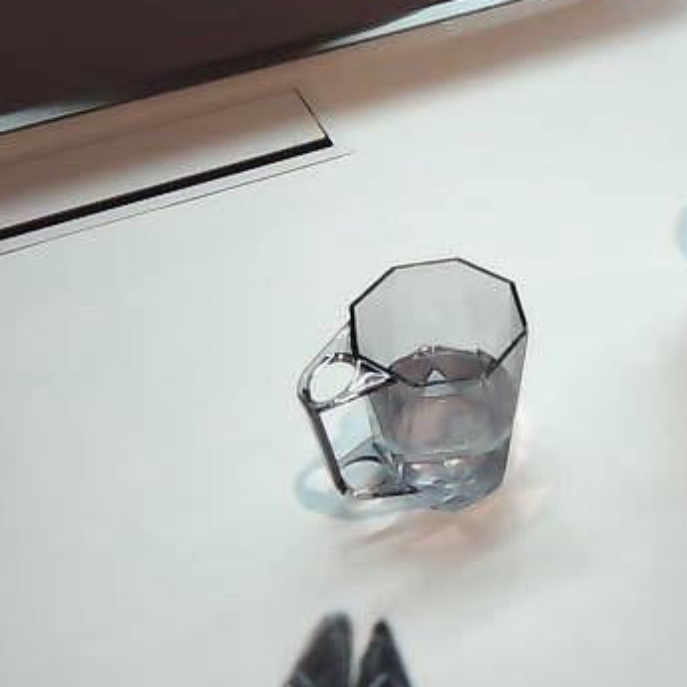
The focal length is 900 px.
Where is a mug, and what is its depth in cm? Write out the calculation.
Position in the image: (433, 345)
Edge pixels: (398, 493), (424, 262)
Span in the image = sqrt((424 - 398)**2 + (493 - 262)**2) = 232 px
Actual span ~ 11.3 cm
Depth = focal length * actual span / span in the image = 900 * 11.3 / 232 = 43.8 cm
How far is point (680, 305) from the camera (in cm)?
54.1
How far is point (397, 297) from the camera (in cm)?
42.4
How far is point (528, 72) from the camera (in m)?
0.743
